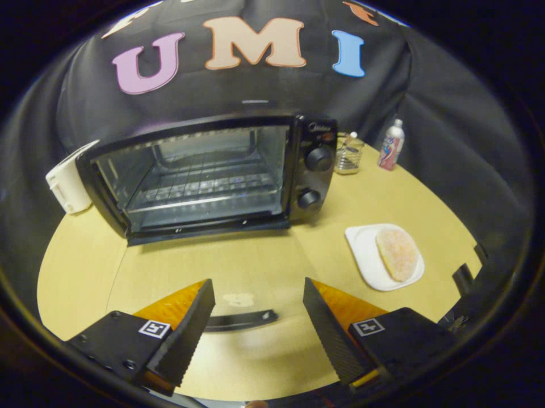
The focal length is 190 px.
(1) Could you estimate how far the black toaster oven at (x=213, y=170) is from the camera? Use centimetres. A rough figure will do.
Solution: Around 36 centimetres.
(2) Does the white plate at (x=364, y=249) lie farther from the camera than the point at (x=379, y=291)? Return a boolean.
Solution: true
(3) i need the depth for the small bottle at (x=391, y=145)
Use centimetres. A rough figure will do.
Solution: The camera is 47 centimetres from the small bottle at (x=391, y=145).
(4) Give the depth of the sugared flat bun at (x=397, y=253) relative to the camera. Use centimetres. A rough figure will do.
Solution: About 25 centimetres.
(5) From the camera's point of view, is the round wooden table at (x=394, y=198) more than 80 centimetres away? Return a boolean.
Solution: false
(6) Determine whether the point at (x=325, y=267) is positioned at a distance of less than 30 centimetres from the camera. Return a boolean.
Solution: true
